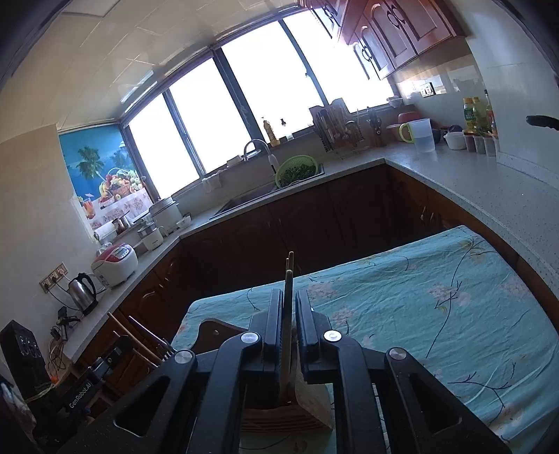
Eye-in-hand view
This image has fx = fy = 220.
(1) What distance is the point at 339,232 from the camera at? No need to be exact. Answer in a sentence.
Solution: From the viewpoint of this photo, the point at 339,232 is 50 inches away.
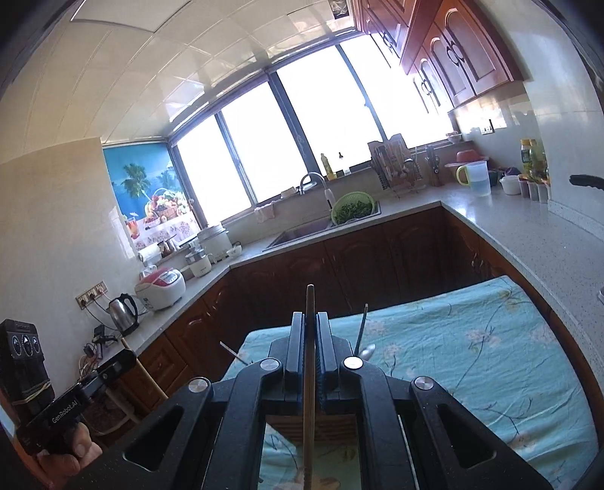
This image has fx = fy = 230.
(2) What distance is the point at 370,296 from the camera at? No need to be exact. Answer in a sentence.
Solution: From the viewpoint of this photo, the point at 370,296 is 55 inches away.
